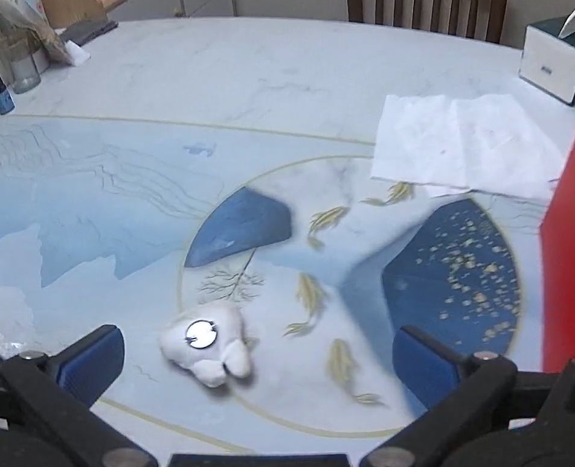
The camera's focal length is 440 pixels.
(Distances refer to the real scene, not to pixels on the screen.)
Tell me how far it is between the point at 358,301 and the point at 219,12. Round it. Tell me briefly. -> Somewhere around 1.15 m.
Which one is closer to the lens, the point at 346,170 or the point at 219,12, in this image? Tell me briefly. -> the point at 346,170
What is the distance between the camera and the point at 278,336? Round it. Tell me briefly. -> Depth: 0.28 m.
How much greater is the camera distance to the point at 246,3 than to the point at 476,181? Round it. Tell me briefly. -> The point at 246,3 is farther by 0.91 m.
